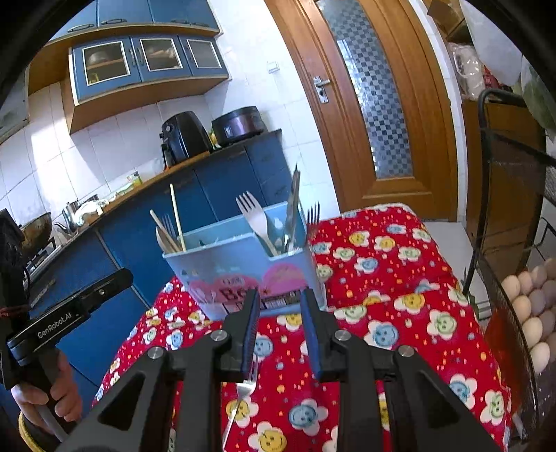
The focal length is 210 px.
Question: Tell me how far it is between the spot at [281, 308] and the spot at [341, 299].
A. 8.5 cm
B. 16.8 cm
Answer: A

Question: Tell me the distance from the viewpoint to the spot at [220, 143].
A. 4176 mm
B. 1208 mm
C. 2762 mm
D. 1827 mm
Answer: B

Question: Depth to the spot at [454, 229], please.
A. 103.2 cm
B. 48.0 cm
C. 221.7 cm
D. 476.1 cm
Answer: A

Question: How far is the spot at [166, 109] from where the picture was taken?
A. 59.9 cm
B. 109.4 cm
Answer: B

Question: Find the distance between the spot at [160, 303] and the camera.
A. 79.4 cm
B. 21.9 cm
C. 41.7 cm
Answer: C

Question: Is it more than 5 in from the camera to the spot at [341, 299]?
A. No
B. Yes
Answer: B

